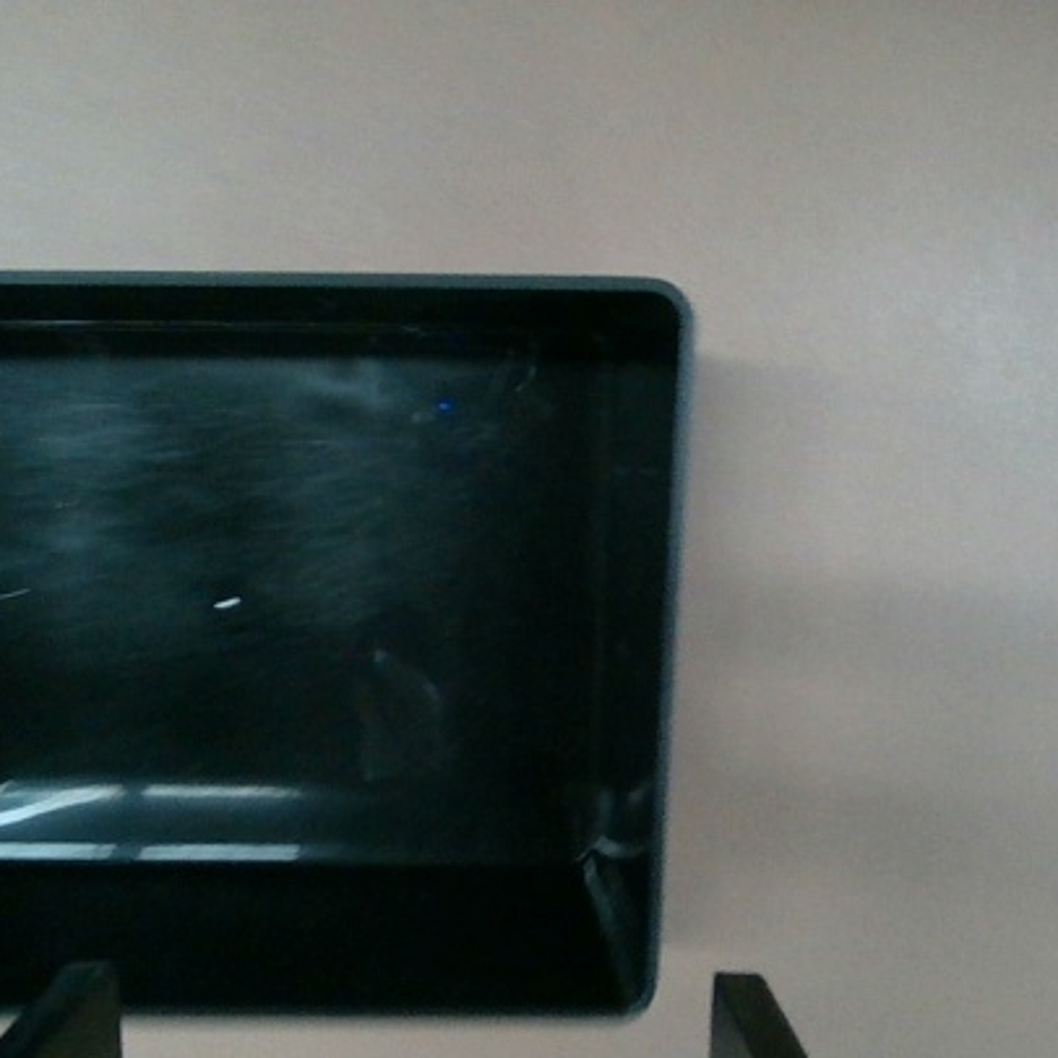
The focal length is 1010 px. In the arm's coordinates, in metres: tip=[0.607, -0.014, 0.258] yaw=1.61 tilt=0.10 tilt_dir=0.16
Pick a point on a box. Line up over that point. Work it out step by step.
Box: at (191, 631)
Where the gripper would land: (450, 643)
Error right in the image ≈ -0.106 m
Error up in the image ≈ 0.006 m
Image right, in the arm's axes = (cos(yaw), sin(yaw)) = (cos(1.61), sin(1.61)) = (-0.039, 0.999)
Image up, in the arm's axes = (-sin(yaw), cos(yaw)) = (-0.999, -0.039)
Move = error right × image right + error up × image up = -0.106 × (-0.039, 0.999) + 0.006 × (-0.999, -0.039) = (-0.002, -0.106) m
New position = tip + move = (0.607, -0.014) + (-0.002, -0.106) = (0.605, -0.120) m
Distance to move = √((-0.002)² + (-0.106)²) = 0.106 m
Lined up before the move (within 0.02 m)? 0.106 ≥ 0.02, so no
